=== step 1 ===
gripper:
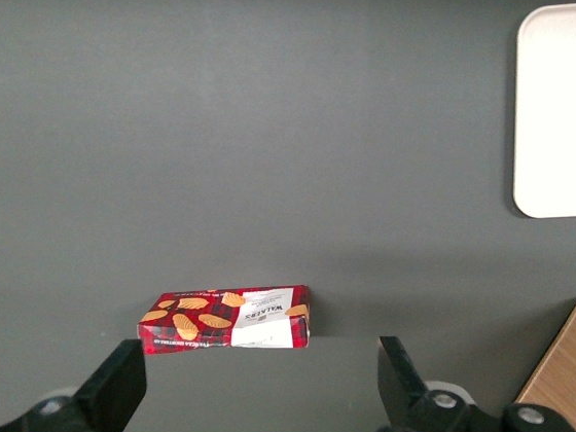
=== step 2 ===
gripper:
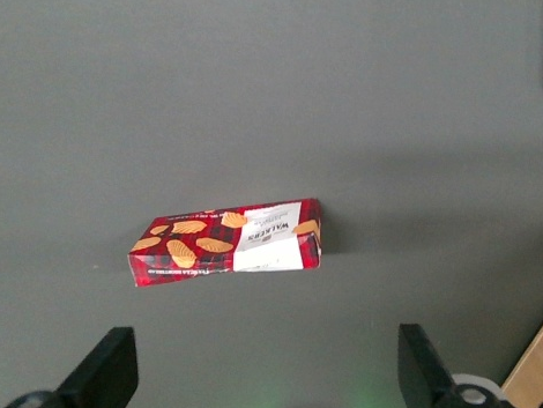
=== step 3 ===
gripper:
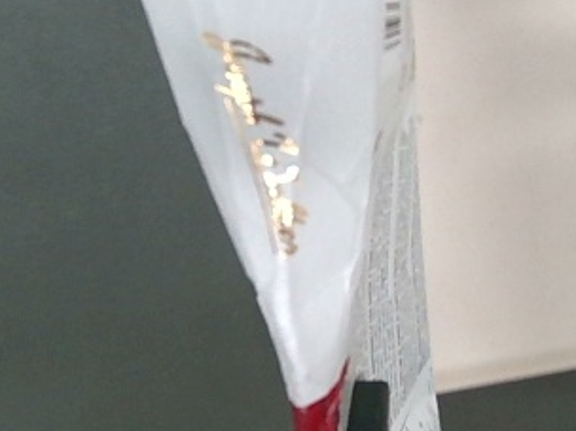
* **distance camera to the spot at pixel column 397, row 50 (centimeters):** 12.0
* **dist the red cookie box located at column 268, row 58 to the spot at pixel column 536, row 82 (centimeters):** 24.3
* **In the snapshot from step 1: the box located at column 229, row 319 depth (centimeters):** 51.1
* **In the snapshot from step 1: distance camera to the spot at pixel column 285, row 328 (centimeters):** 47.9
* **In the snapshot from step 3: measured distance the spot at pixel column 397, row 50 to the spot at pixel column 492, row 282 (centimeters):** 25.5
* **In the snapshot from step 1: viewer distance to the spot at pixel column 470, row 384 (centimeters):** 58.5
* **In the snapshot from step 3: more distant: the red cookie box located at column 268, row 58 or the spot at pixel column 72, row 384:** spot at pixel column 72, row 384
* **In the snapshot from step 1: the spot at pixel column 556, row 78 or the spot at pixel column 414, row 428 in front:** spot at pixel column 414, row 428
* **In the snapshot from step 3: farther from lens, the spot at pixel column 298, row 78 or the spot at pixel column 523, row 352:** spot at pixel column 523, row 352
